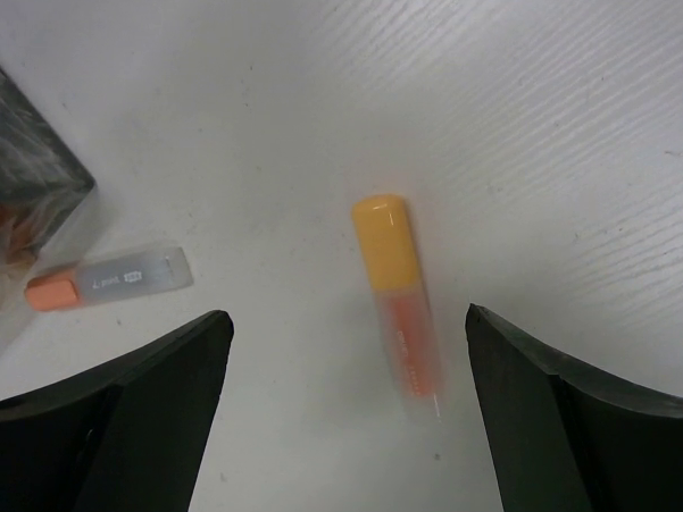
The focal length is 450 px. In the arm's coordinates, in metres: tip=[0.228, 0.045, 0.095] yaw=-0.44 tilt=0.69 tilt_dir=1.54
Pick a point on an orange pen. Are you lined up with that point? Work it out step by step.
Orange pen: at (380, 217)
Spot straight below the gripper: (394, 269)
Gap right in the picture: about -0.006 m
Gap up in the picture: about 0.024 m
Picture right, in the arm's axes = (cos(yaw), sin(yaw)) = (cos(-0.44), sin(-0.44)) = (0.905, -0.426)
Picture up, in the arm's axes = (-sin(yaw), cos(yaw)) = (0.426, 0.905)
Move = gap right * picture right + gap up * picture up = -0.006 * (0.905, -0.426) + 0.024 * (0.426, 0.905) = (0.005, 0.024) m
Goal = tip + move = (0.228, 0.045) + (0.005, 0.024) = (0.233, 0.069) m
Length of the move = sqrt(0.005^2 + 0.024^2) = 0.025 m
Lined up (within 0.02 m)? 0.025 >= 0.02, so no
